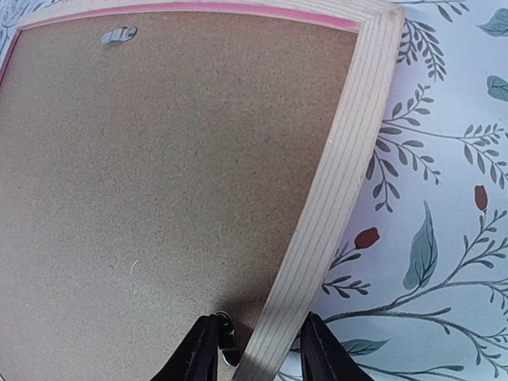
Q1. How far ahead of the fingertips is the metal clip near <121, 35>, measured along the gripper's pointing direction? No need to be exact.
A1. 9 centimeters

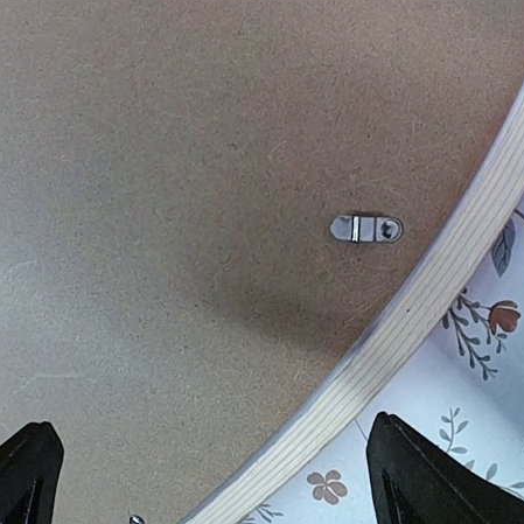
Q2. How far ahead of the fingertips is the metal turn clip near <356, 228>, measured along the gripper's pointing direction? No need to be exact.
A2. 5 centimeters

